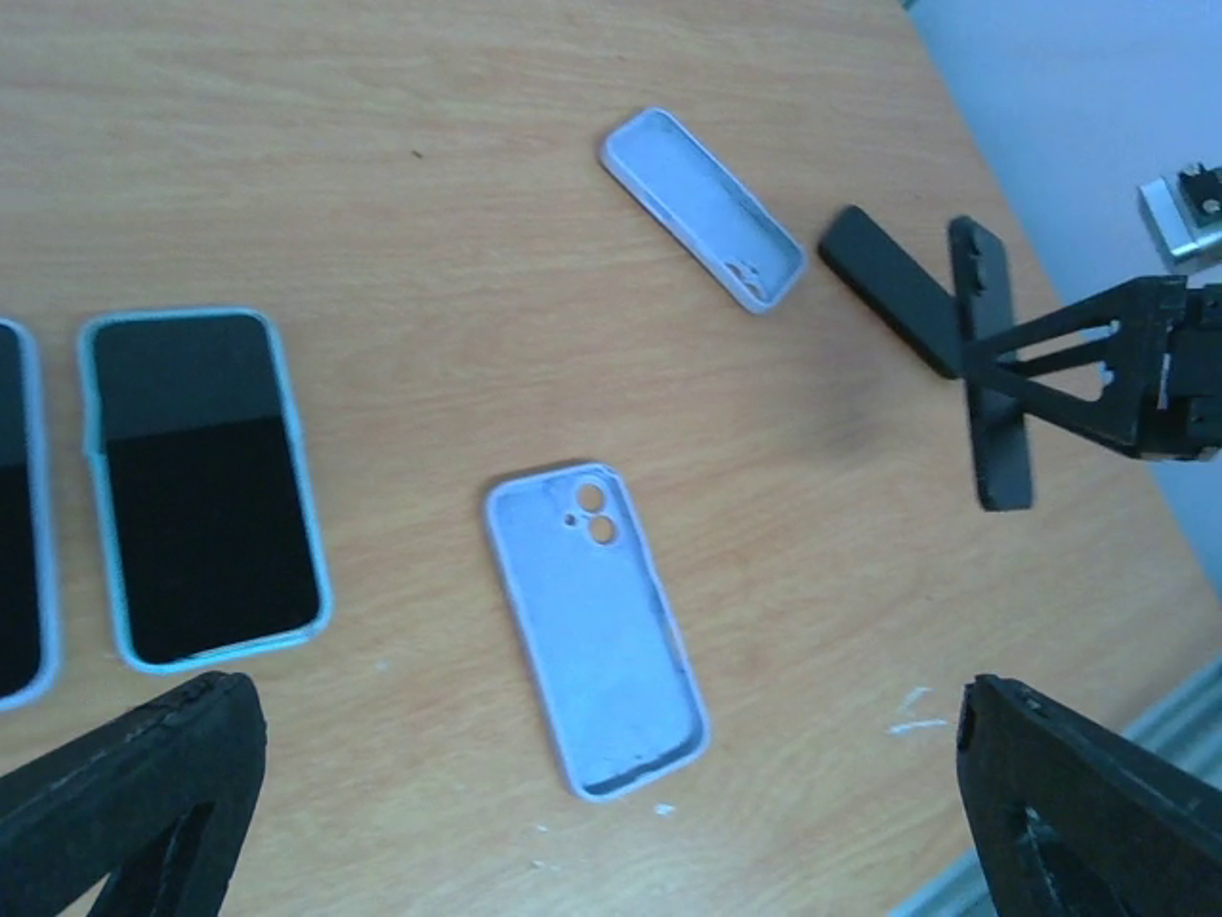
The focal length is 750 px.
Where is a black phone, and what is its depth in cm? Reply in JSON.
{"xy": [27, 545], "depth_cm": 26.9}
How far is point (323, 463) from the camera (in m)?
0.34
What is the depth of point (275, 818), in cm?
28.2
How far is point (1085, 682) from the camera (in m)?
0.50
